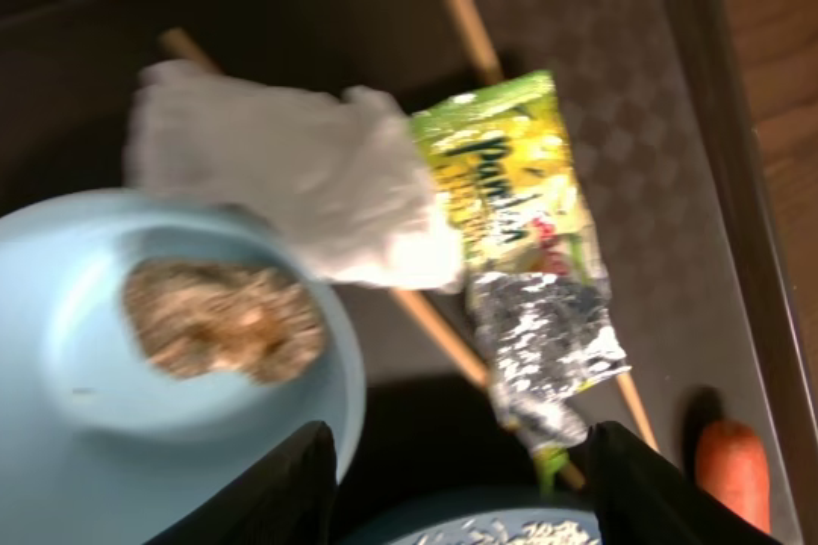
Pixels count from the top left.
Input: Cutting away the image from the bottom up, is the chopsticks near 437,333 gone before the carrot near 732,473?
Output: no
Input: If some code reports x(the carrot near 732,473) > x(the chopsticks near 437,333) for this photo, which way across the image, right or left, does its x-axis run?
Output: right
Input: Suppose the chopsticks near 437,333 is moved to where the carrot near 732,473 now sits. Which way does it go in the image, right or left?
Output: right
